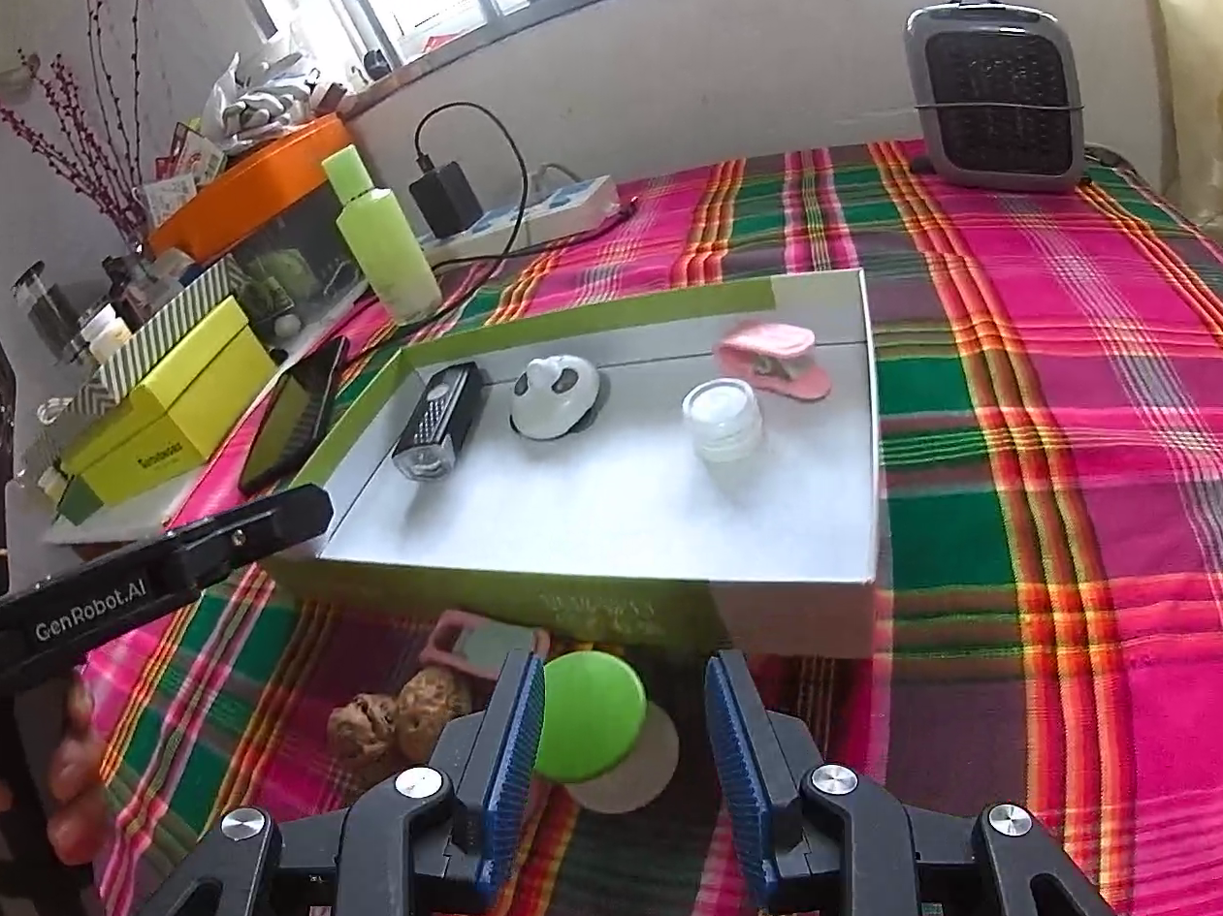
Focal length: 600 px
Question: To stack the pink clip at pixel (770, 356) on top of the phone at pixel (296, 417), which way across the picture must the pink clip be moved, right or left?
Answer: left

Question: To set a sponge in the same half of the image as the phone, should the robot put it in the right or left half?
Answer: left

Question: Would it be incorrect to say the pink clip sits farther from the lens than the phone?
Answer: yes

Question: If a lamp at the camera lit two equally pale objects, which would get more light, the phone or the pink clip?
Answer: the pink clip

